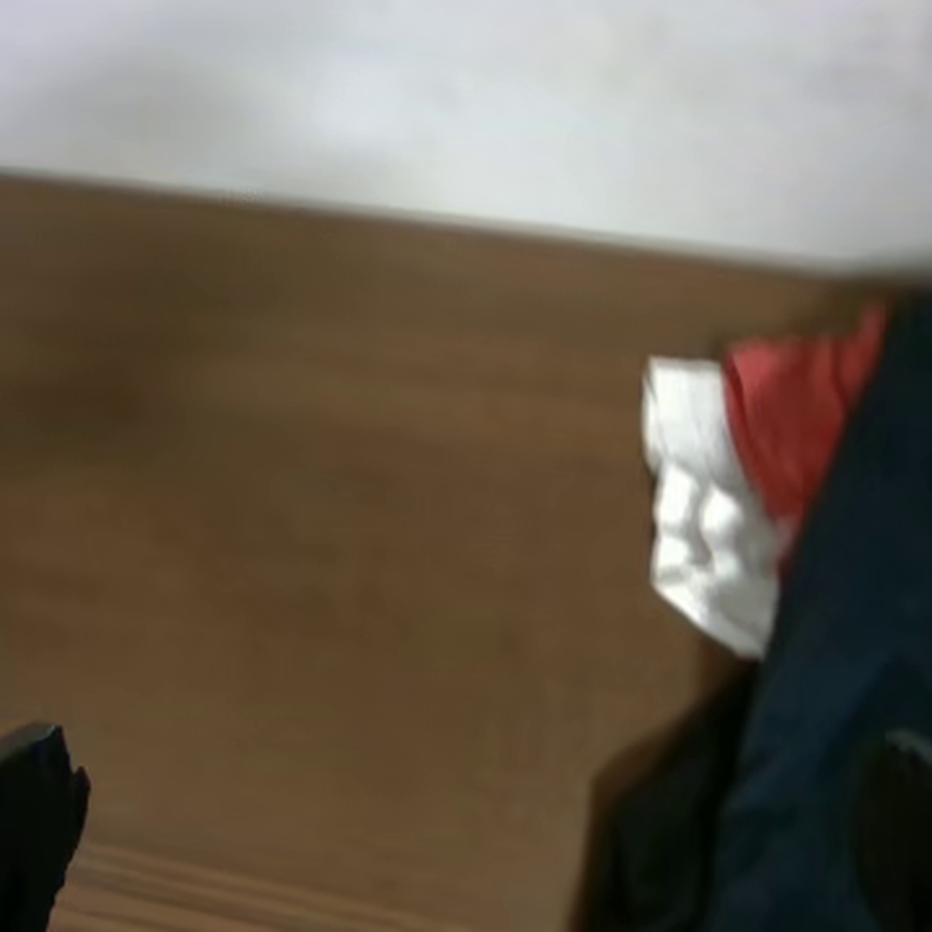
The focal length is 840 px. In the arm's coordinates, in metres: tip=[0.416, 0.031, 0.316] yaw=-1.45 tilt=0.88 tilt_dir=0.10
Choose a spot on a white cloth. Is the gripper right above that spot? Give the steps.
White cloth: at (721, 542)
Spot straight below the gripper: (448, 847)
Offset right in the picture ≈ 0.137 m
Offset up in the picture ≈ 0.144 m
Picture right, in the arm's axes = (cos(yaw), sin(yaw)) = (cos(-1.45), sin(-1.45)) = (0.121, -0.993)
Picture up, in the arm's axes = (-sin(yaw), cos(yaw)) = (0.993, 0.121)
Move = offset right × picture right + offset up × picture up = 0.137 × (0.121, -0.993) + 0.144 × (0.993, 0.121) = (0.160, -0.119) m
Target = tip + move = (0.416, 0.031) + (0.160, -0.119) = (0.576, -0.088) m
Distance to move = √(0.160² + (-0.119)²) = 0.199 m
Lined up (within 0.02 m)? 0.199 ≥ 0.02, so no
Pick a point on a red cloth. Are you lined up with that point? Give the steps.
Red cloth: at (796, 379)
Spot straight below the gripper: (448, 847)
Offset right in the picture ≈ 0.193 m
Offset up in the picture ≈ 0.244 m
Picture right, in the arm's axes = (cos(yaw), sin(yaw)) = (cos(-1.45), sin(-1.45)) = (0.121, -0.993)
Picture up, in the arm's axes = (-sin(yaw), cos(yaw)) = (0.993, 0.121)
Move = offset right × picture right + offset up × picture up = 0.193 × (0.121, -0.993) + 0.244 × (0.993, 0.121) = (0.266, -0.162) m
Target = tip + move = (0.416, 0.031) + (0.266, -0.162) = (0.682, -0.131) m
Distance to move = √(0.266² + (-0.162)²) = 0.311 m
Lined up (within 0.02 m)? 0.311 ≥ 0.02, so no
